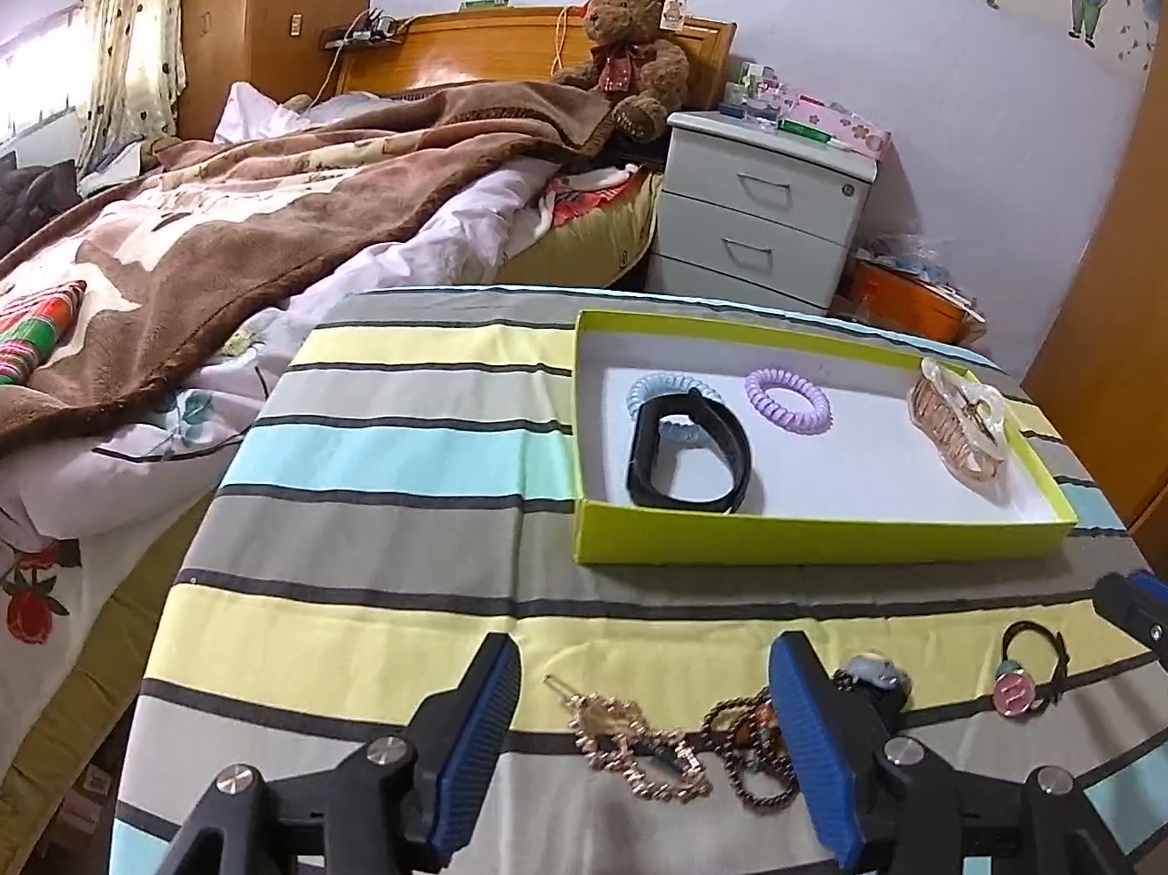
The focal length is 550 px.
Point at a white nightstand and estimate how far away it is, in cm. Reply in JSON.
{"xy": [756, 218], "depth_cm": 92.5}
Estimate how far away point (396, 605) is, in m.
0.18
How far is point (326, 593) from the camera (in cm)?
18.1
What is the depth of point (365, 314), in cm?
32.3
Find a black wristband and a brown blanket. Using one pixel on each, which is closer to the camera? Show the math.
Black wristband: at (721, 426), depth: about 24.8 cm
Brown blanket: at (199, 270), depth: about 41.7 cm
Comparison: 24.8 < 41.7
Closer to the camera: black wristband
